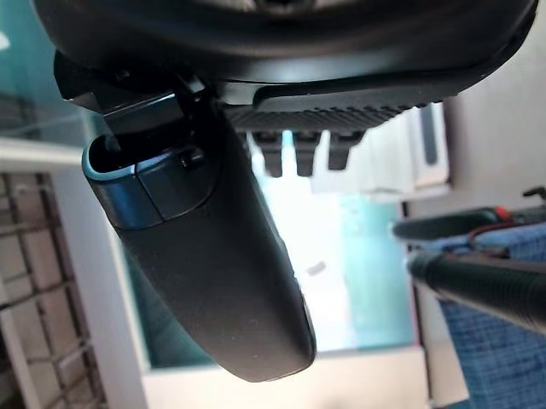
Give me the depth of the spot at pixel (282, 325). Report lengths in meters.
0.082 m

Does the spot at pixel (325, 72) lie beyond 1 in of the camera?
yes

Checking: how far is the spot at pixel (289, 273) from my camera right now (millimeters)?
85 mm

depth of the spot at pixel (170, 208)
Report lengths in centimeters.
6.2 cm

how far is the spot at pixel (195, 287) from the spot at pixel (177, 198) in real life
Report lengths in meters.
0.027 m

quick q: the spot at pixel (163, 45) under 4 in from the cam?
yes

